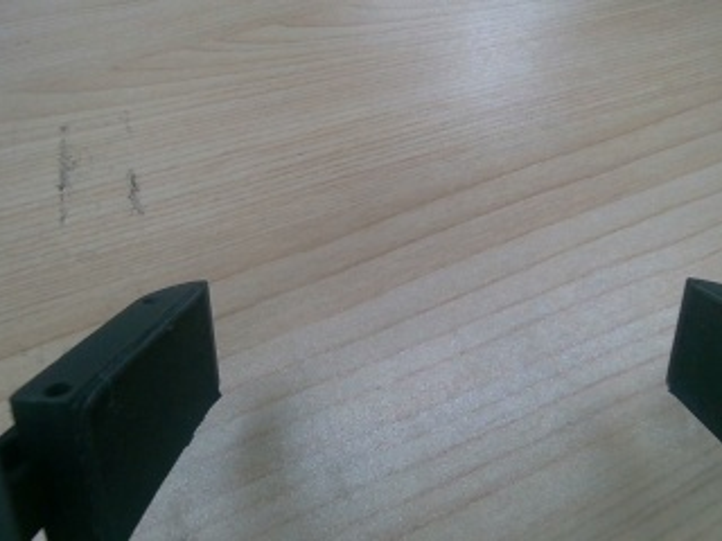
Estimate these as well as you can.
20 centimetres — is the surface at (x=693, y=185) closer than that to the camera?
yes

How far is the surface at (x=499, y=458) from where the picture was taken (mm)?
approx. 104 millimetres

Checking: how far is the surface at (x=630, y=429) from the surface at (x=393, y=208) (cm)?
approx. 8.1 centimetres

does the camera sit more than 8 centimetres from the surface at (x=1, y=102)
yes

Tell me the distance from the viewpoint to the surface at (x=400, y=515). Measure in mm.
approx. 100 millimetres

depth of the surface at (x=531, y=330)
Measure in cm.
approx. 11.9 centimetres

